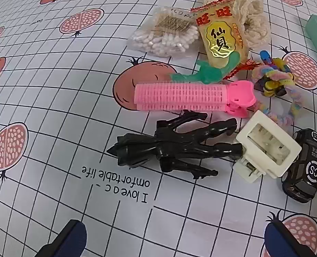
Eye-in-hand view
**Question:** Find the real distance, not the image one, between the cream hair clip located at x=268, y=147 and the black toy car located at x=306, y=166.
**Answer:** around 1.7 inches

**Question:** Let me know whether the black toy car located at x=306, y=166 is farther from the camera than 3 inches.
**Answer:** yes

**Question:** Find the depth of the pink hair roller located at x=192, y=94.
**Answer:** around 7.6 inches

